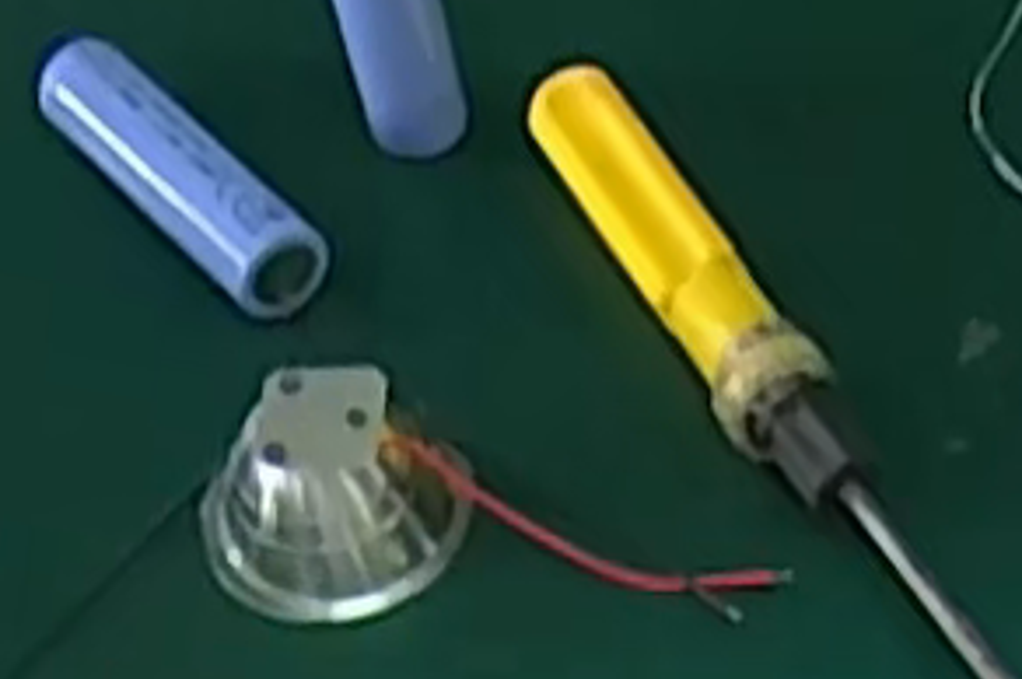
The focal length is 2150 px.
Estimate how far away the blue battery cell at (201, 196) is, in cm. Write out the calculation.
Endpoints: (50, 52), (310, 302)
Actual size ≈ 6.5 cm
Size in the image = √((310 − 50)² + (302 − 52)²) = 361 px
Depth = focal length × actual size / size in the image = 2150 × 6.5 / 361 = 38.7 cm
